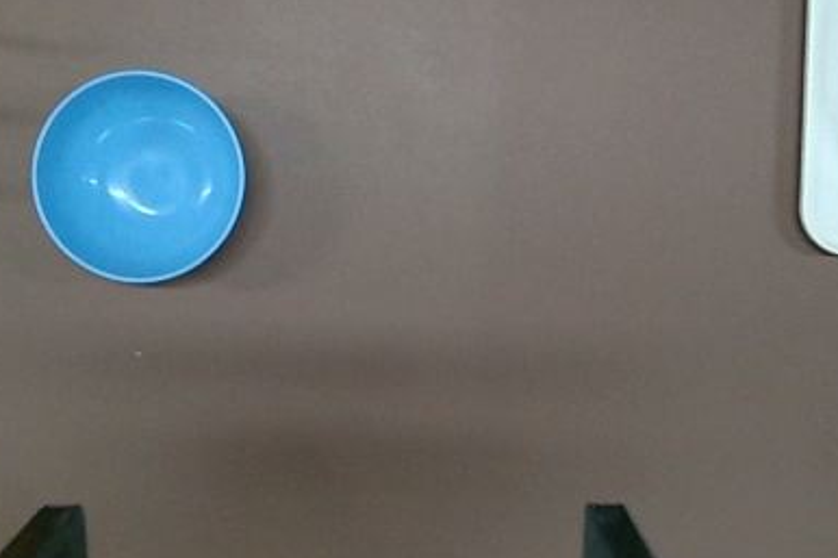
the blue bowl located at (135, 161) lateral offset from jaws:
left 16 centimeters
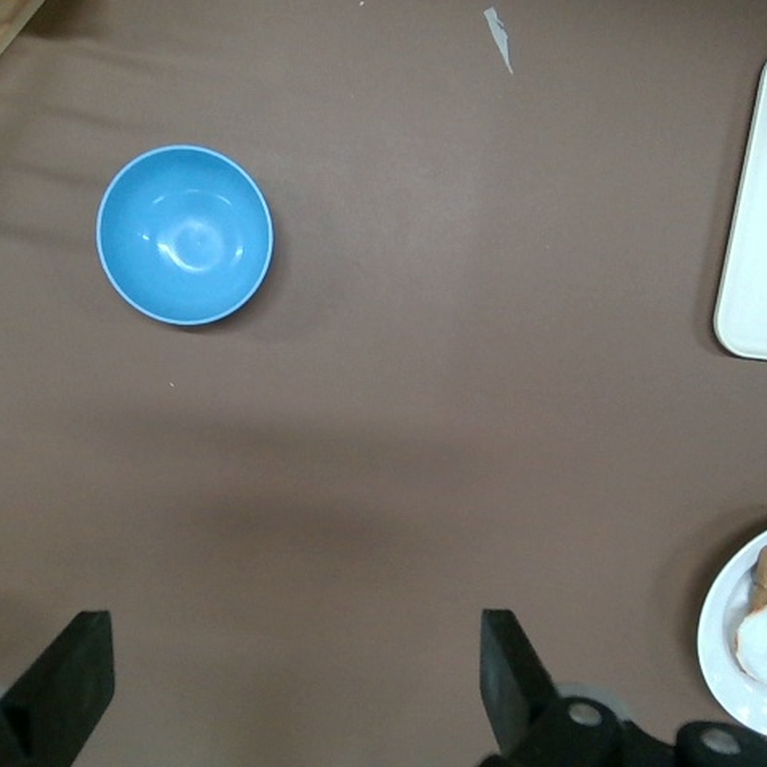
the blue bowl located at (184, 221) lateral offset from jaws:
left 12 centimeters
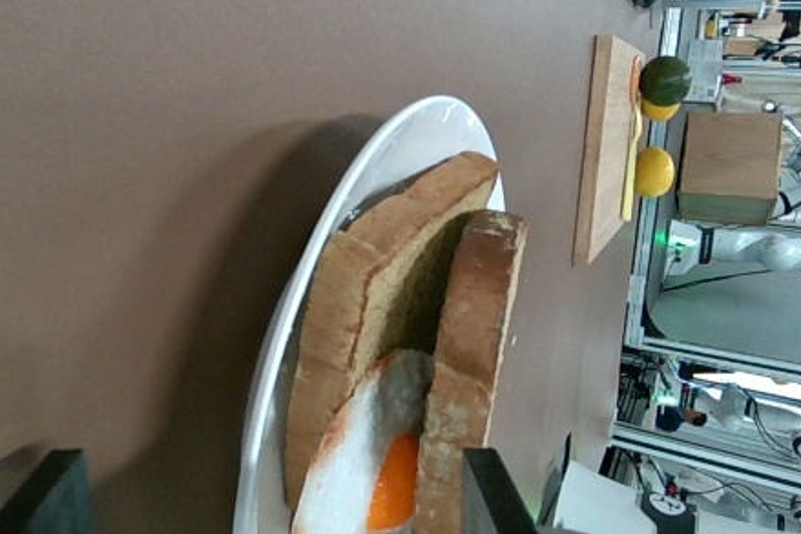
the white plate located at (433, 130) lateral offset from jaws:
right 5 centimeters
